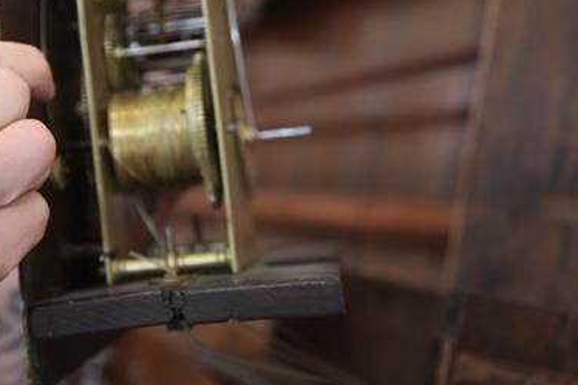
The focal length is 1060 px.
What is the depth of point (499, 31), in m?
0.614
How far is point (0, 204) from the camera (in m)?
0.377
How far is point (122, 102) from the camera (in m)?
0.448
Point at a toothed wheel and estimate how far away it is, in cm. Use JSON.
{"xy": [203, 127], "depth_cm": 43.4}
